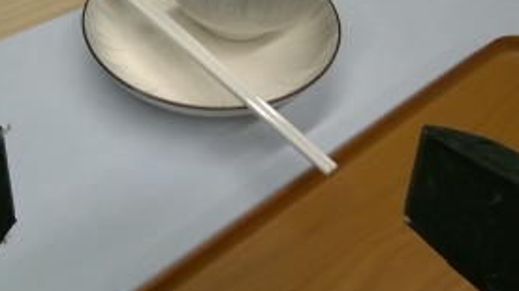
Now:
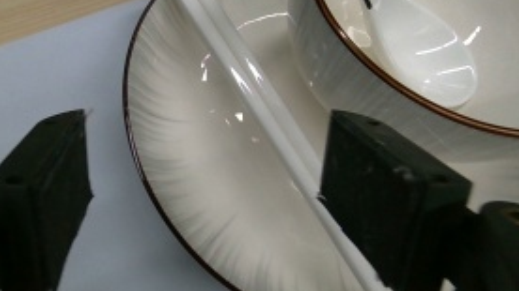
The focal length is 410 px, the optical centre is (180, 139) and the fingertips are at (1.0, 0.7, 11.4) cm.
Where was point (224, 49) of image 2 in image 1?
[139, 3]
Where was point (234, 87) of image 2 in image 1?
[151, 22]
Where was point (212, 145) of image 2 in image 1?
[144, 59]
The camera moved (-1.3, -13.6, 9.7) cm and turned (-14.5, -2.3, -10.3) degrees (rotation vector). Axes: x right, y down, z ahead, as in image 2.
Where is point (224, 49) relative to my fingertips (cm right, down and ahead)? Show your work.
Match in image 1: (139, 3)
Lens distortion: small
Corrected for the turn = (139, 3) rotated by (14.5, 2.3, 10.3) degrees = (190, -129)
Shift in y = -129 - 49 = -178 px
Pixels from centre = -129 - 139 = -268 px
Depth = (focal length × move down - pixels from centre × move ahead) / shift = (410 × (-13.6) - (-268) × 9.7) / (-178) = (-5576 - (-2599.6)) / (-178) = -2976.4 / (-178) = 16.7 cm
Right of the camera = (x - centre x) × depth / focal length = (224 - 180) × 16.7 / 410 = 1.8 cm
Down from the camera = (y - centre y) × depth / focal length = (49 - 139) × 16.7 / 410 = -3.7 cm
From the fingertips = (right, down, depth) - fingertips = (1.8, -3.7, 16.7) - (1.0, 0.7, 11.4) = (0.8, -4.4, 5.3) cm
Between the fingers? no
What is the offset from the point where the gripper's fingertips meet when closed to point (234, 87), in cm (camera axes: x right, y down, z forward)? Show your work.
Match in image 1: (151, 22)
Lens distortion: small
Corrected for the turn = (151, 22) rotated by (14.5, 2.3, 10.3) degrees = (199, -103)
Shift in y = -103 - 87 = -190 px
Pixels from centre = -103 - 139 = -242 px
Depth = (focal length × move down - pixels from centre × move ahead) / shift = (410 × (-13.6) - (-242) × 9.7) / (-190) = (-5576 - (-2347.4)) / (-190) = -3228.6 / (-190) = 17.0 cm
Right of the camera = (x - centre x) × depth / focal length = (234 - 180) × 17.0 / 410 = 2.2 cm
Down from the camera = (y - centre y) × depth / focal length = (87 - 139) × 17.0 / 410 = -2.2 cm
From the fingertips = (right, down, depth) - fingertips = (2.2, -2.2, 17.0) - (1.0, 0.7, 11.4) = (1.2, -2.9, 5.6) cm
Between the fingers? no
